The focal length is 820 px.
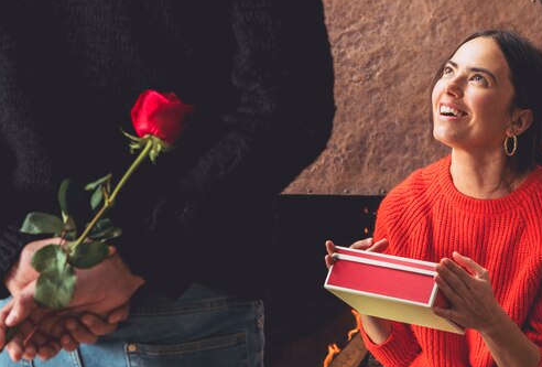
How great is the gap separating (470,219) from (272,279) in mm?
1344

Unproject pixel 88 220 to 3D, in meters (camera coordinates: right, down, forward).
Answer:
(-0.18, 0.04, 0.80)

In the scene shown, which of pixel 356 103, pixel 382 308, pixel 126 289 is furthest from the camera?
pixel 356 103

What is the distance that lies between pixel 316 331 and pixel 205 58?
1.89 metres

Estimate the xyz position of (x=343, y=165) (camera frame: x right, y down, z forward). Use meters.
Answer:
(0.18, -0.04, 2.06)

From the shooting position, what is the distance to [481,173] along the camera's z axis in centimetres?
138

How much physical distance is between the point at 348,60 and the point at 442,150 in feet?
1.06

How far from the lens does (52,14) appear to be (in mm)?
778

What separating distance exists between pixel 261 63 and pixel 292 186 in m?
1.33

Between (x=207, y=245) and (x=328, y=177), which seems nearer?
(x=207, y=245)

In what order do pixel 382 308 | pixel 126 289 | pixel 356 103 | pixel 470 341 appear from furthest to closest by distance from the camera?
pixel 356 103 > pixel 470 341 > pixel 382 308 > pixel 126 289

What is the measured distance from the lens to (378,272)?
3.57 feet

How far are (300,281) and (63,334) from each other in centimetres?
193

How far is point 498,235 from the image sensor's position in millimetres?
1337

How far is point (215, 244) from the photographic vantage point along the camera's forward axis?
0.77 meters

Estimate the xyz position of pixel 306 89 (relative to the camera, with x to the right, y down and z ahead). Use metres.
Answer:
(0.03, -0.09, 0.77)

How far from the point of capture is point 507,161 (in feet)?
4.54

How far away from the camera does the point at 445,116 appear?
1.35 meters

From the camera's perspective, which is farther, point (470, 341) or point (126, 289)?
point (470, 341)

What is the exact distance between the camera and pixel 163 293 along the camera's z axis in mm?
775

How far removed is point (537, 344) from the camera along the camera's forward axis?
1292 mm

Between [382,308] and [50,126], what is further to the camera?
[382,308]

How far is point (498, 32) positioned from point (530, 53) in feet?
0.24
